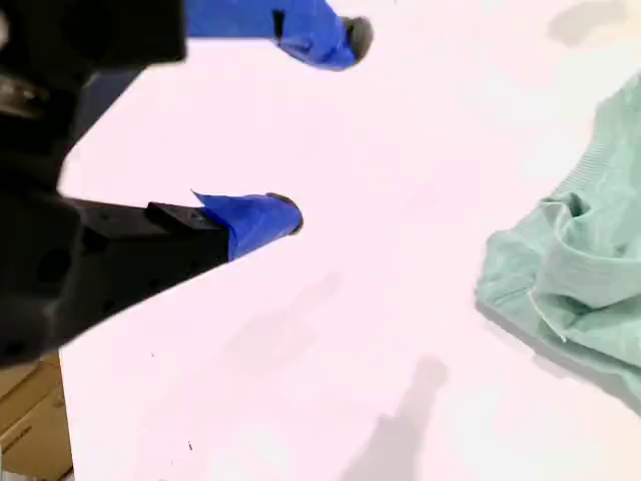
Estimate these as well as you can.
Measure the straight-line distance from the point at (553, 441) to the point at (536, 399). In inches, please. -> 0.5 inches.
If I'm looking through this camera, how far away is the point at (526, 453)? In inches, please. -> 4.9 inches.
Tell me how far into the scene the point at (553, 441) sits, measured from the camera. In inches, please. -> 4.7 inches.
